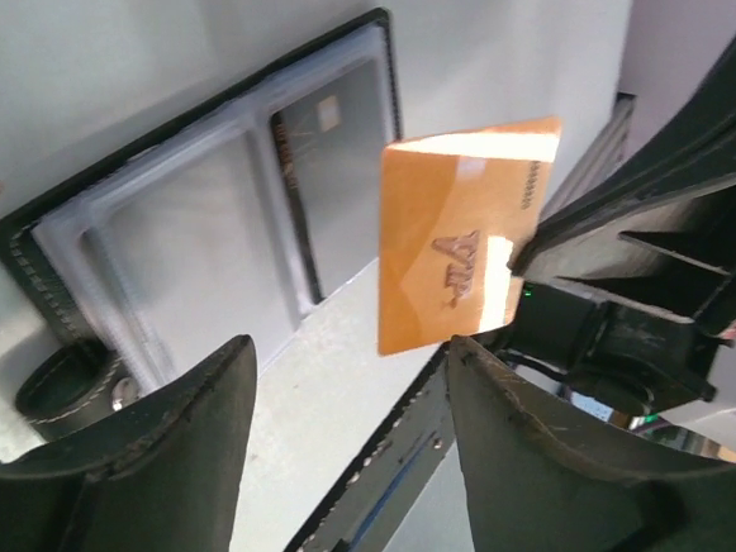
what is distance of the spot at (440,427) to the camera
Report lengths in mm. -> around 437 mm
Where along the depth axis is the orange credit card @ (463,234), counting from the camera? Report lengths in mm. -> around 168 mm
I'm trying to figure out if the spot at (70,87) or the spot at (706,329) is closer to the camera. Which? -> the spot at (70,87)
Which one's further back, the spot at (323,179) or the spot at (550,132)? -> the spot at (323,179)
